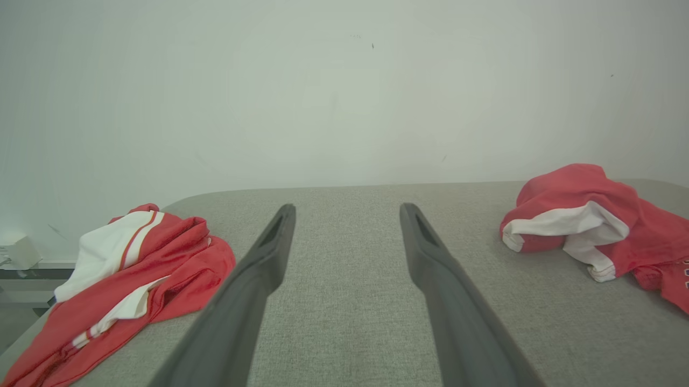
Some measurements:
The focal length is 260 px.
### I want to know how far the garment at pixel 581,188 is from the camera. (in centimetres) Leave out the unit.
24.0

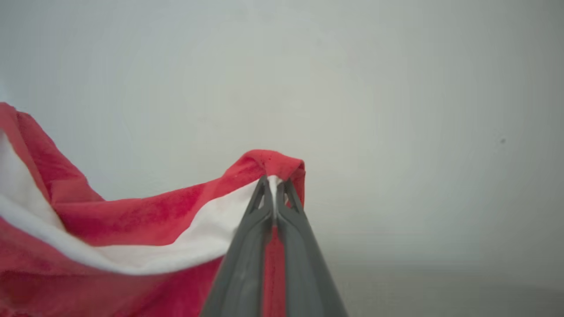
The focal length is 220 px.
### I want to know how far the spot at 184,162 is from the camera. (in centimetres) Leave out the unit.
58.2

